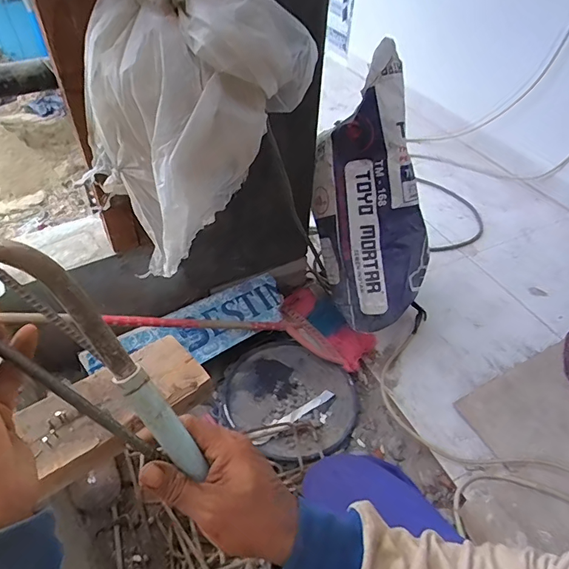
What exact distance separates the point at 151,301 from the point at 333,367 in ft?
1.439

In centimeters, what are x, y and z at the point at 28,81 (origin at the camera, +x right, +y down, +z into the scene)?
(-38.2, -30.2, 65.4)

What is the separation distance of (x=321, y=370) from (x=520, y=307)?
614mm

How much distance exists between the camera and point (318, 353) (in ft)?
3.373

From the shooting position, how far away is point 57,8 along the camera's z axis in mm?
569

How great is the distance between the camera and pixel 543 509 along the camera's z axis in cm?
82.9

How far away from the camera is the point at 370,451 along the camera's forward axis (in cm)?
90.9

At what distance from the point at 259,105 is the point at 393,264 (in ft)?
1.502

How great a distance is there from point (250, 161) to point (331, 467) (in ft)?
1.531

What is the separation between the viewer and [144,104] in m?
0.559

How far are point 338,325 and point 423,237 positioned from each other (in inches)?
13.56

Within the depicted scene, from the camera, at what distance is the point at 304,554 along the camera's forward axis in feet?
1.096

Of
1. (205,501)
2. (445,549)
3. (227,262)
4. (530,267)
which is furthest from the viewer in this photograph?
(530,267)

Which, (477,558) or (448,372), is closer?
(477,558)

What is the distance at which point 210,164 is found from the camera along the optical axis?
0.605 meters

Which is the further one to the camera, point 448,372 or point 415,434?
point 448,372

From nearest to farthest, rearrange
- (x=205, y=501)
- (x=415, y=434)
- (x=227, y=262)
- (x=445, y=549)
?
(x=205, y=501)
(x=445, y=549)
(x=415, y=434)
(x=227, y=262)

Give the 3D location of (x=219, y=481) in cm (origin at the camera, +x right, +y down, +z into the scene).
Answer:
(-5.0, 15.0, 33.3)

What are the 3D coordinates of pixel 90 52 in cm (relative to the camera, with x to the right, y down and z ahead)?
(-24.7, -29.6, 56.0)

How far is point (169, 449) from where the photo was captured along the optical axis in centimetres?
33.0

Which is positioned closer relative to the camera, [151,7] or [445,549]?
[445,549]

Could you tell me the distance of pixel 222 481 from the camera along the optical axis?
0.332m

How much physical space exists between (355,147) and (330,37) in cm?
175.8
